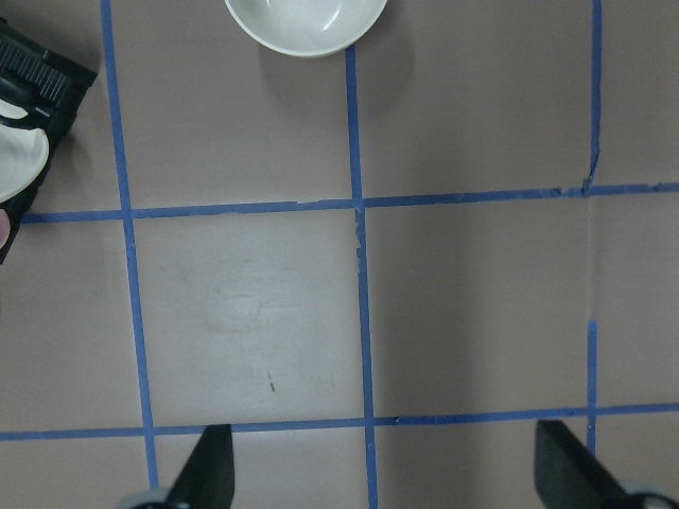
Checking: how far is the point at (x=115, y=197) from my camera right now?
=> 50.8 centimetres
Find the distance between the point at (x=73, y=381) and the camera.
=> 53.3 centimetres
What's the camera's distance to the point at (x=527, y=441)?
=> 53.9 centimetres
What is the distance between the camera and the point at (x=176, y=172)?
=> 50.4 centimetres
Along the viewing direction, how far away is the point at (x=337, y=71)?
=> 49.1 centimetres
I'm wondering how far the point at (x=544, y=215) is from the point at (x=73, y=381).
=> 53.0 centimetres
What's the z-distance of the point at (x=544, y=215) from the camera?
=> 50.5 centimetres
